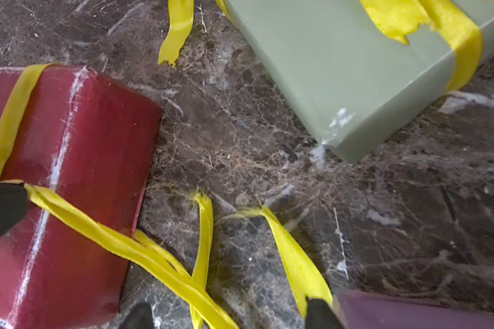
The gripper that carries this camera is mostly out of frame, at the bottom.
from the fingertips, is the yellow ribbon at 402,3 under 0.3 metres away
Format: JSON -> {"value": true}
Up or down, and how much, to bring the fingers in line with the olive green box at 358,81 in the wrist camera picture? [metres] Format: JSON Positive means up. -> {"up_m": 0.038}
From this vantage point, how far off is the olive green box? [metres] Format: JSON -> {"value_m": 0.144}
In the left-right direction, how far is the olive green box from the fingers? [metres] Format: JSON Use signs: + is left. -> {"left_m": -0.054}
